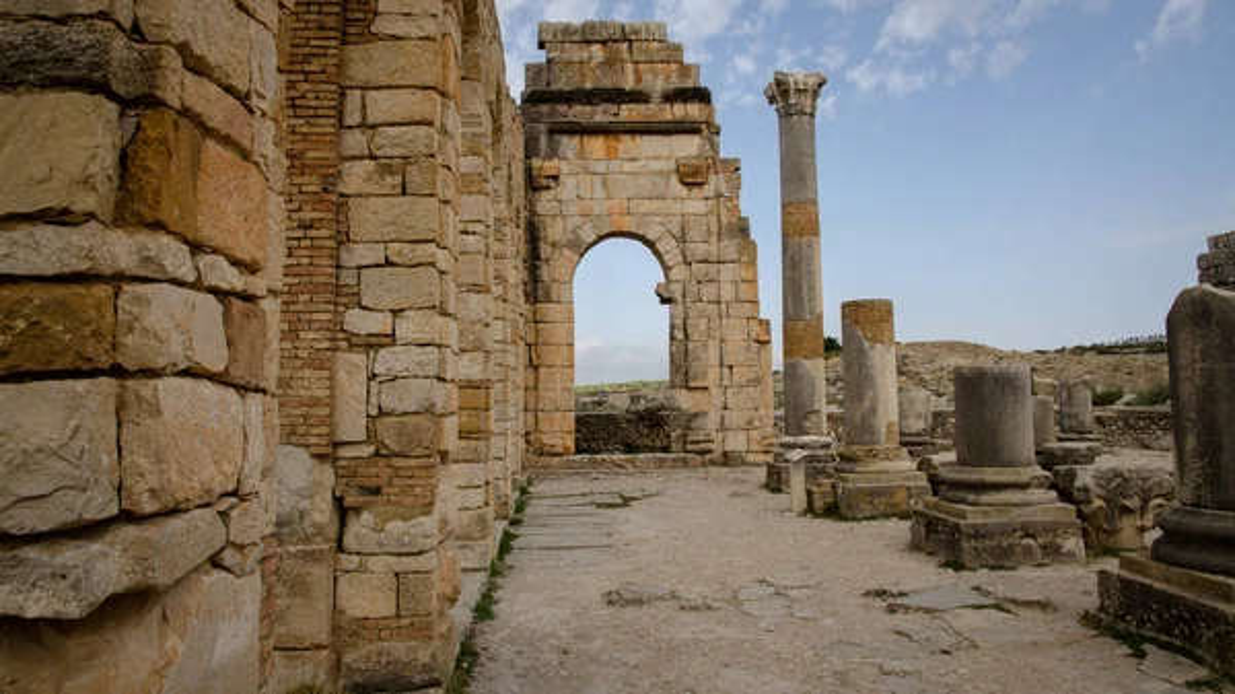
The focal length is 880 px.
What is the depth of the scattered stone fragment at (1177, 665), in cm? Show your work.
Edge pixels: (1143, 657), (1206, 677)
True size ≈ 36.8 cm
Apparent size = √((1206 − 1143)² + (677 − 657)²) = 66 px
Distance = focal length × true size ÷ apparent size = 880 × 36.8 ÷ 66 = 490.7 cm
